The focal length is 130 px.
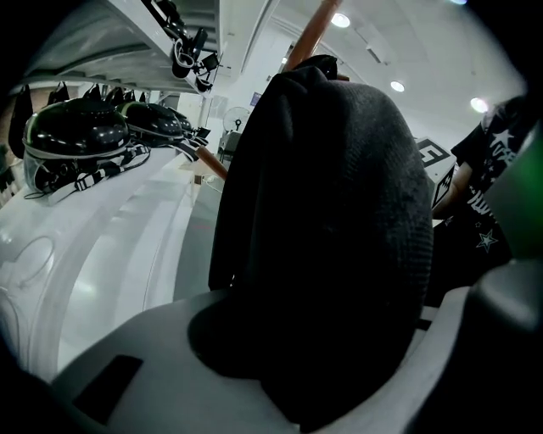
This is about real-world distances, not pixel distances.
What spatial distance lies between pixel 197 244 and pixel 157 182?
2.164 ft

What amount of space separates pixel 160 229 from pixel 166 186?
0.501 m

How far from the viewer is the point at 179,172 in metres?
1.146

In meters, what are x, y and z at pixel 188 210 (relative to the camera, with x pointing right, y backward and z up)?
(-0.976, -1.341, 0.080)

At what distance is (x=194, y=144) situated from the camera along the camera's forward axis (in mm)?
819

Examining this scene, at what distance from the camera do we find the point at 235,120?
3.141 metres

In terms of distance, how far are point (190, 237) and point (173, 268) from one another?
13.86 inches

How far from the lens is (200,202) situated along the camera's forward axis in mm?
1569

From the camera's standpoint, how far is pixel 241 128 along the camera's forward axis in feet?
10.494

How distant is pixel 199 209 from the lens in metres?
1.441

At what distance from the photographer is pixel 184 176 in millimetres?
1116

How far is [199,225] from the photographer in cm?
123.6

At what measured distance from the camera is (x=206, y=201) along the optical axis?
1.626 m

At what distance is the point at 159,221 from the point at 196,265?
43.6 centimetres

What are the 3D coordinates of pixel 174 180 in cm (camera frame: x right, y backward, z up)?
(-91.0, -99.7, 33.9)

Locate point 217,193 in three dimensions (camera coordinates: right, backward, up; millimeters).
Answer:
(-856, -1891, 372)
